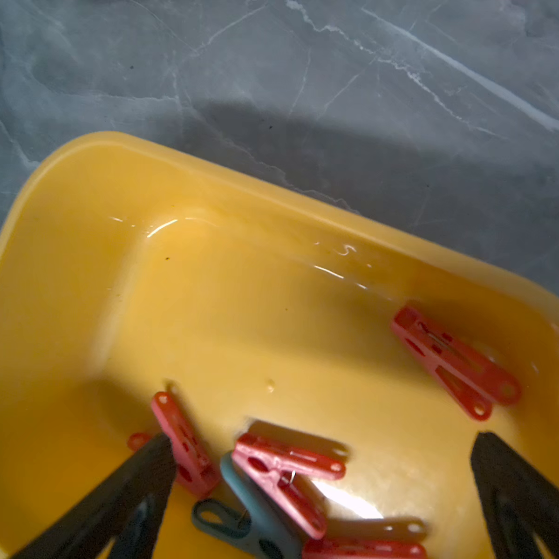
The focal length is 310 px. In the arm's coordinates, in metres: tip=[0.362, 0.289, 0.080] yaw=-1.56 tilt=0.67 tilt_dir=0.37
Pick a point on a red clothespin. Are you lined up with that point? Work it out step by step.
Red clothespin: pixel (476, 381)
Going straight down, the gripper lands at: (349, 403)
Offset right in the image ≈ 0.055 m
Offset up in the image ≈ 0.015 m
Image right, in the arm's axes = (cos(yaw), sin(yaw)) = (cos(-1.56), sin(-1.56)) = (0.011, -1.000)
Image up, in the arm's axes = (-sin(yaw), cos(yaw)) = (1.000, 0.011)
Move = offset right × image right + offset up × image up = 0.055 × (0.011, -1.000) + 0.015 × (1.000, 0.011) = (0.016, -0.055) m
Goal = tip + move = (0.362, 0.289) + (0.016, -0.055) = (0.378, 0.234) m
Distance to move = √(0.016² + (-0.055)²) = 0.057 m
Lined up (within 0.02 m)? 0.057 ≥ 0.02, so no
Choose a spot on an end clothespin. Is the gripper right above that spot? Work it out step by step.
End clothespin: pixel (259, 532)
Going straight down, the gripper lands at: (349, 403)
Offset right in the image ≈ -0.042 m
Offset up in the image ≈ -0.055 m
Image right, in the arm's axes = (cos(yaw), sin(yaw)) = (cos(-1.56), sin(-1.56)) = (0.011, -1.000)
Image up, in the arm's axes = (-sin(yaw), cos(yaw)) = (1.000, 0.011)
Move = offset right × image right + offset up × image up = -0.042 × (0.011, -1.000) + (-0.055) × (1.000, 0.011) = (-0.055, 0.041) m
Goal = tip + move = (0.362, 0.289) + (-0.055, 0.041) = (0.307, 0.330) m
Distance to move = √((-0.055)² + 0.041²) = 0.069 m
Lined up (within 0.02 m)? 0.069 ≥ 0.02, so no
